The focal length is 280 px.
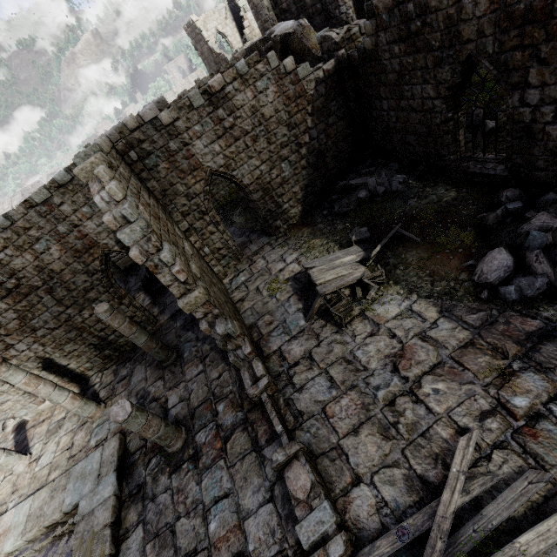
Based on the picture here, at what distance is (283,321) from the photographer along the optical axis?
9.58m

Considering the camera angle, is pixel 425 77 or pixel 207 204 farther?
pixel 207 204

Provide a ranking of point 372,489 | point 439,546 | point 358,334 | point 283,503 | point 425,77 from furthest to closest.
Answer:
point 425,77
point 358,334
point 283,503
point 372,489
point 439,546

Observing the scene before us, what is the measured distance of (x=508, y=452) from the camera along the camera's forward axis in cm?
480

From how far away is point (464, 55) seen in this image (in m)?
7.07

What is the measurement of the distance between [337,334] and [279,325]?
2.18 metres

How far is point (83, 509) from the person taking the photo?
7.71 metres

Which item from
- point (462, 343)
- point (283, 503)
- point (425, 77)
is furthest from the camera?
point (425, 77)

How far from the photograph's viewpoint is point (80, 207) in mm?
9992

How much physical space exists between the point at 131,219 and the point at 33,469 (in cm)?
1089

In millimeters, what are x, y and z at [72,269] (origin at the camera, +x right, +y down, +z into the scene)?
(-8003, -355, 10828)

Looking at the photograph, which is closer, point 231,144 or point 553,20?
point 553,20

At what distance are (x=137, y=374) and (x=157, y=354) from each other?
6.72 ft

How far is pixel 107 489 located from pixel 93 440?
2797mm

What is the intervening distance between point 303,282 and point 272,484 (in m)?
6.24

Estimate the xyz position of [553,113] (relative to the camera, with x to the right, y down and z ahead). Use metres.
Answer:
(6.23, -3.74, 6.32)

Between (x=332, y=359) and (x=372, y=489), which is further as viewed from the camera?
(x=332, y=359)

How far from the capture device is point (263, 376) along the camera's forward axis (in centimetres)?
751

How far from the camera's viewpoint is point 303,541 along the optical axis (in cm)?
470

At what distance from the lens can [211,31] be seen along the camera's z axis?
87.6 feet

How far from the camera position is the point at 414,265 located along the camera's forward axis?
333 inches

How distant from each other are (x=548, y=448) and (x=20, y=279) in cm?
1541

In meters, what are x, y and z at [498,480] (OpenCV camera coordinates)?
(3.61, 3.32, 4.57)
